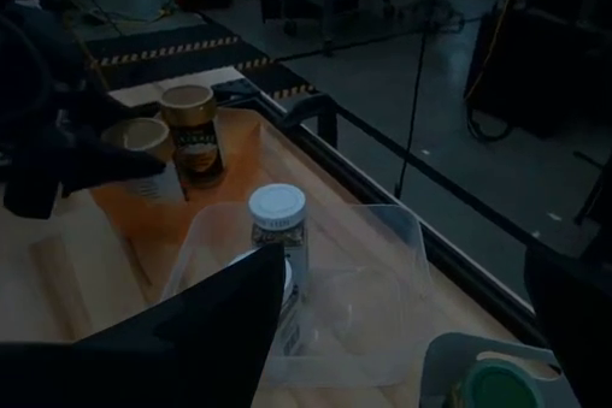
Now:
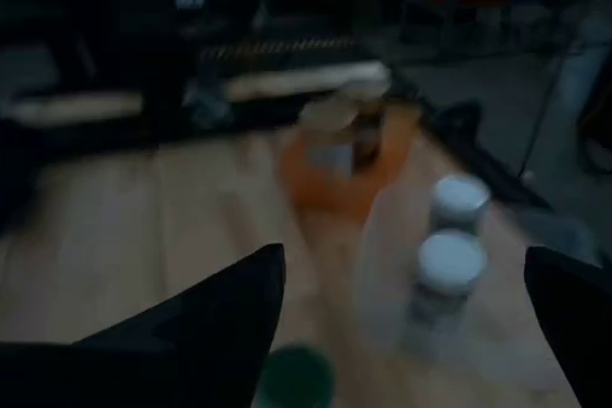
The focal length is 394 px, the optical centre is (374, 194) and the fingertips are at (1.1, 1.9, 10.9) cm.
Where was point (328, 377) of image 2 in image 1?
out of view
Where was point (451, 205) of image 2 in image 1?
[264, 215]
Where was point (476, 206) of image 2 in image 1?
[293, 211]
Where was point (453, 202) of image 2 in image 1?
[266, 212]
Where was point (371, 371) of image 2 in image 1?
out of view
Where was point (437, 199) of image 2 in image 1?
[252, 210]
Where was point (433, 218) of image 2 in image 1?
[255, 229]
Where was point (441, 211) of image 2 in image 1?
[257, 222]
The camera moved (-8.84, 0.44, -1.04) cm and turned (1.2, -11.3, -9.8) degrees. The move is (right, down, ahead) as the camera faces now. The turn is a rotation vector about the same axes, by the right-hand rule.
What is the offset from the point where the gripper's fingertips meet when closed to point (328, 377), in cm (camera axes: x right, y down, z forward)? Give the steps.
Match in image 1: out of view, so can't triangulate
Estimated depth ≈ 20.9 cm
Right of the camera = (x - centre x) × depth / focal length = (328 - 374) × 20.9 / 394 = -2.4 cm
Down from the camera = (y - centre y) × depth / focal length = (377 - 194) × 20.9 / 394 = 9.7 cm
Offset = (right, down, depth) - fingertips = (-2.4, 9.7, 20.9) - (1.1, 1.9, 10.9) = (-3.5, 7.8, 10.0) cm
If I closed now, would that point be between the fingertips? no
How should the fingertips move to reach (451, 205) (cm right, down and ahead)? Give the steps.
Match in image 1: (264, 215)
Lens distortion: small
Corrected for the turn = (264, 215) rotated by (-1.2, 11.3, 9.8) degrees = (341, 211)
Disparity in x = 341 - 451 = -110 px
Pixels from centre = 341 - 374 = -33 px
Depth = (focal length × move right - pixels from centre × move ahead) / disparity = (394 × (-8.84) - (-33) × (-1.04)) / (-110) = (-3482.96 - 34.32) / (-110) = -3517.28 / (-110) = 32.0 cm
Right of the camera = (x - centre x) × depth / focal length = (451 - 374) × 32.0 / 394 = 6.3 cm
Down from the camera = (y - centre y) × depth / focal length = (205 - 194) × 32.0 / 394 = 0.9 cm
Offset = (right, down, depth) - fingertips = (6.3, 0.9, 32.0) - (1.1, 1.9, 10.9) = (5.2, -1.0, 21.1) cm
If I closed now, would that point be between the fingertips? no
